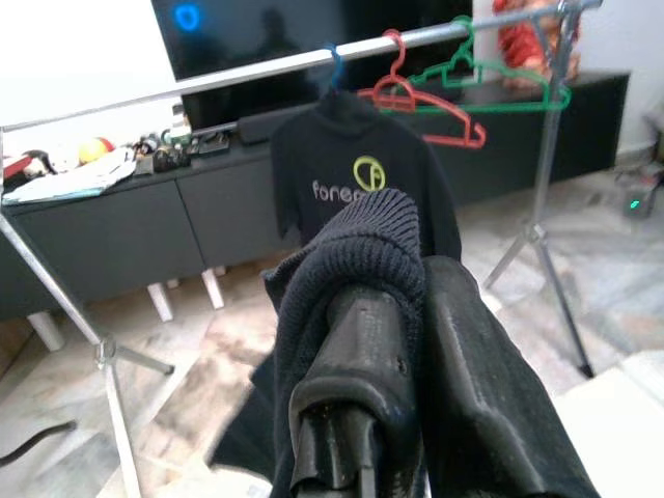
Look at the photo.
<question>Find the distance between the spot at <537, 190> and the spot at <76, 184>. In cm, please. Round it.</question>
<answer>127 cm.</answer>
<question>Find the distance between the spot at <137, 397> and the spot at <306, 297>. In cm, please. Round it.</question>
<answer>137 cm.</answer>
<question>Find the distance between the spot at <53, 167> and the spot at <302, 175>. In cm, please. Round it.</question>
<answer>106 cm.</answer>
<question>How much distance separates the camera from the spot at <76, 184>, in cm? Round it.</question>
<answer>120 cm.</answer>
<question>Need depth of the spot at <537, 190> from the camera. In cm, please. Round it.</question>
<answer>104 cm.</answer>
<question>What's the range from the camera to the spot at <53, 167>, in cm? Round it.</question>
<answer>145 cm.</answer>
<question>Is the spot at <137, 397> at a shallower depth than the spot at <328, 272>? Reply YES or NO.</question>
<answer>NO.</answer>
